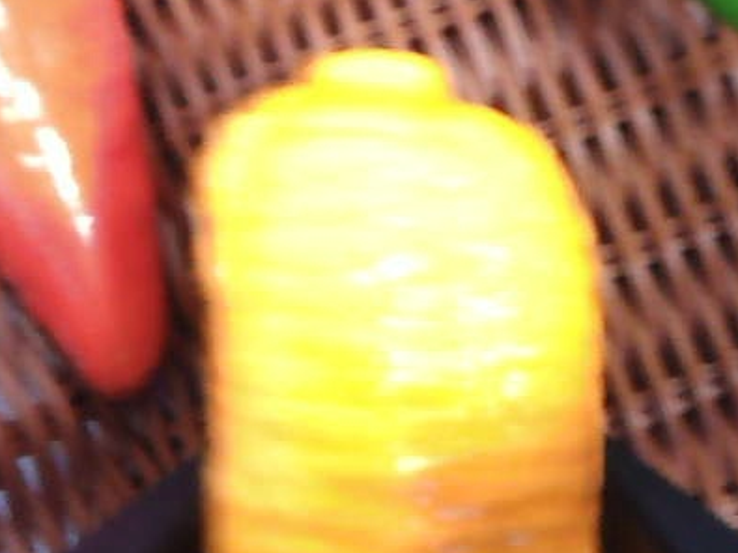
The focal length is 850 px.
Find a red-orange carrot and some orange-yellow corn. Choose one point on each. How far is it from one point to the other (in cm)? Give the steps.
Red-orange carrot: at (8, 79), depth: about 10.9 cm
Orange-yellow corn: at (398, 397), depth: about 7.8 cm
Gap in the image plane: about 6.1 cm
Depth gap = 10.9 - 7.8 = 3.1 cm
Distance = sqrt(gap in the image plane^2 + depth gap^2) = sqrt(6.1^2 + 3.1^2) = 6.8 cm
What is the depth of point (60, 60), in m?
0.111
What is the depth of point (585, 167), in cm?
13.1
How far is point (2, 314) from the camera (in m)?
0.125
